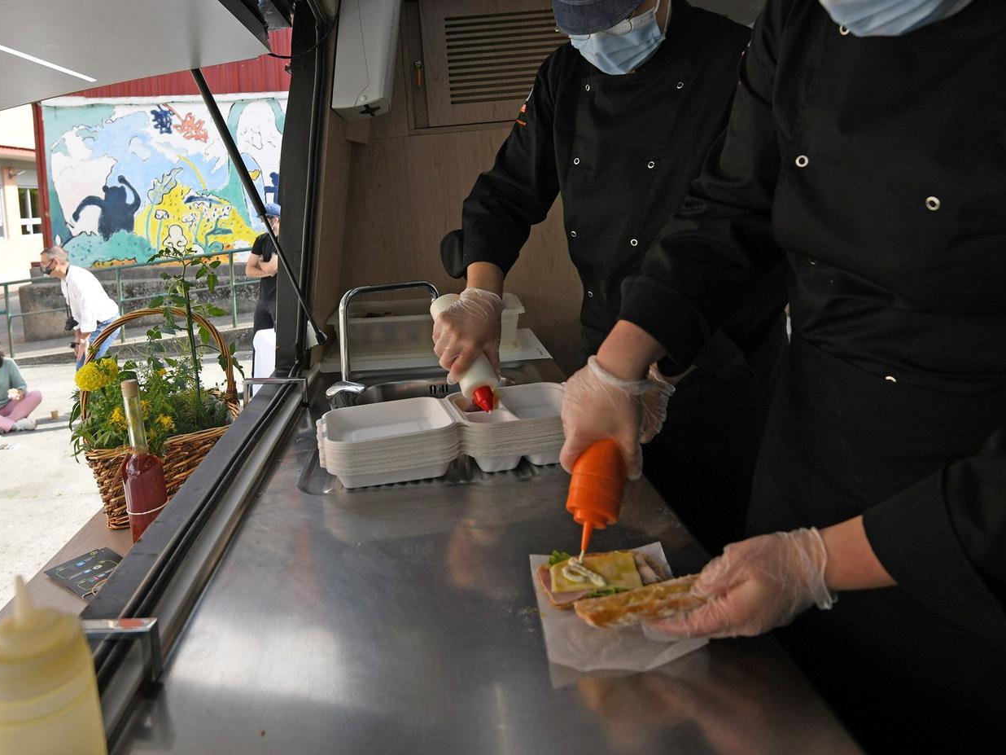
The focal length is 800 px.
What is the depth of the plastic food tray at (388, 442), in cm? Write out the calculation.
Endpoints: (318, 451), (460, 433)
Real size: about 28.2 cm
Size in the image = sqrt((460 - 318)^2 + (451 - 433)^2) = 143 px
Distance = focal length * real size / size in the image = 800 * 28.2 / 143 = 157.8 cm
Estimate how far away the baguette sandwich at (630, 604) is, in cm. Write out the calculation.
Endpoints: (580, 619), (696, 592)
Real size: about 15.1 cm
Size in the image = sqrt((696 - 580)^2 + (619 - 592)^2) = 119 px
Distance = focal length * real size / size in the image = 800 * 15.1 / 119 = 101.5 cm
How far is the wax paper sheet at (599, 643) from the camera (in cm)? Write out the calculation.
Endpoints: (544, 640), (707, 640)
Real size: about 19.9 cm
Size in the image = 707 - 544 = 163 px
Distance = focal length * real size / size in the image = 800 * 19.9 / 163 = 97.7 cm
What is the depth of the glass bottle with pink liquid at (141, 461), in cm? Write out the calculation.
Endpoints: (126, 379), (148, 526)
Real size: about 35.1 cm
Size in the image = sqrt((148 - 126)^2 + (526 - 379)^2) = 149 px
Distance = focal length * real size / size in the image = 800 * 35.1 / 149 = 188.5 cm
